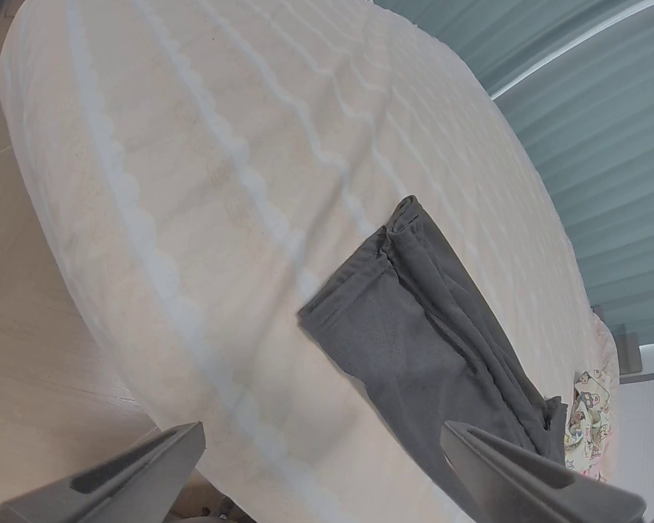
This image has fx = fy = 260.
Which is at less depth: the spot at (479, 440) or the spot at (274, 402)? spot at (479, 440)
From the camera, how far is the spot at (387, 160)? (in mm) 268
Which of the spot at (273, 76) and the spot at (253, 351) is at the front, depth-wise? spot at (253, 351)
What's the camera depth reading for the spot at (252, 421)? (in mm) 118
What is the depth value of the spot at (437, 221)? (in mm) 286
